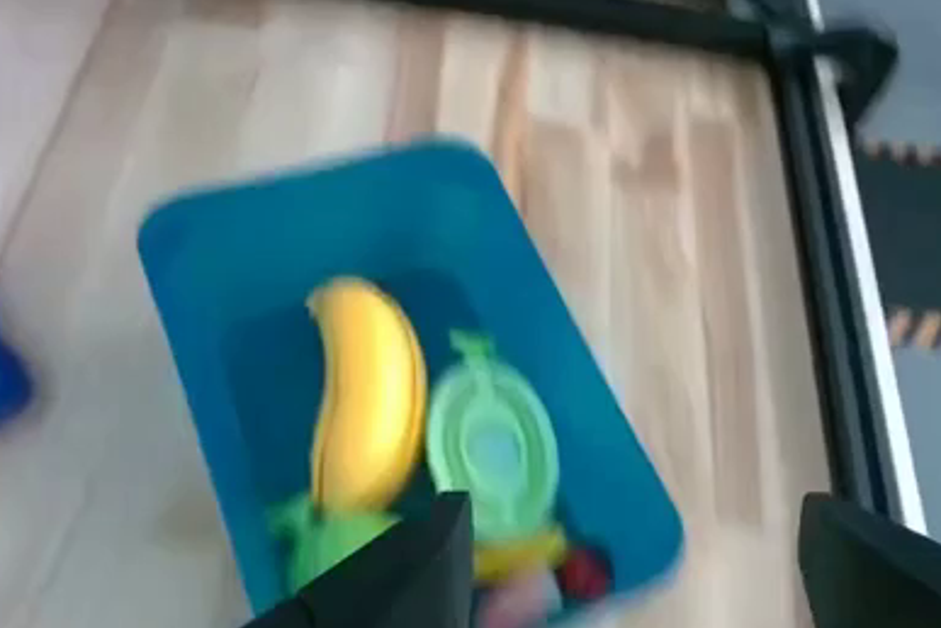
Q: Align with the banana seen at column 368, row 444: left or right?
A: Left
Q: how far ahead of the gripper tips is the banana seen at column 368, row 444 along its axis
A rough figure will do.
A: 0.16 m
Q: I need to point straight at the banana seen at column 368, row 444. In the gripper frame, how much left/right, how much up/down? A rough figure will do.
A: Left 0.09 m and down 0.06 m
